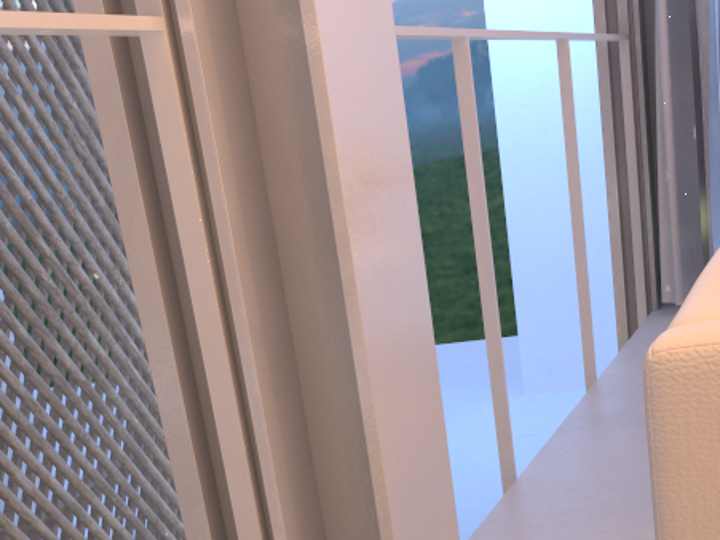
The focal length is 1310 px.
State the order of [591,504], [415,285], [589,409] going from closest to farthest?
[415,285] < [591,504] < [589,409]

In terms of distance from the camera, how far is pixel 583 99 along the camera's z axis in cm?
890

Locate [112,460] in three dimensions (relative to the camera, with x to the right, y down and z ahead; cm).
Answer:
(-80, 60, 427)

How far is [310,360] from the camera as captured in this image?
0.96 meters

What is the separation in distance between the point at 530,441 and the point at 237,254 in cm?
711

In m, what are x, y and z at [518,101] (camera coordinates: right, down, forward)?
(0.98, -0.98, 9.03)

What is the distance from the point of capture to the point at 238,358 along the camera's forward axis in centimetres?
91

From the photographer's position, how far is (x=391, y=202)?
95 centimetres

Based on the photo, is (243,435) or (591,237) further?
(591,237)

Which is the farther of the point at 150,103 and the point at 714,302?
the point at 150,103

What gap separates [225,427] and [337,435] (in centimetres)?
9

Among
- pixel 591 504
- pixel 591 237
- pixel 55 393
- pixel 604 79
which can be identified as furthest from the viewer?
pixel 591 237

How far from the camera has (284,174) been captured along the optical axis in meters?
0.95

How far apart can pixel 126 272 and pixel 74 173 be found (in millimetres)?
344

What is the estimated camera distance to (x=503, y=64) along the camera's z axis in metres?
9.04

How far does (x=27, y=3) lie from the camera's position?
4123mm

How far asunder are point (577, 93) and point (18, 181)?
5.60 metres

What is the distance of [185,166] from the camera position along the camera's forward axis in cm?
89

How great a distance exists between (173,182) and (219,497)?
0.71 ft

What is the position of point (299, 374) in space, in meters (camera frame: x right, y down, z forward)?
(-0.04, 0.07, 0.97)

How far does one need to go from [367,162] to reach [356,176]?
0.03 meters

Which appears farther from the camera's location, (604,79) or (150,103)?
(604,79)

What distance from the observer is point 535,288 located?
29.9ft
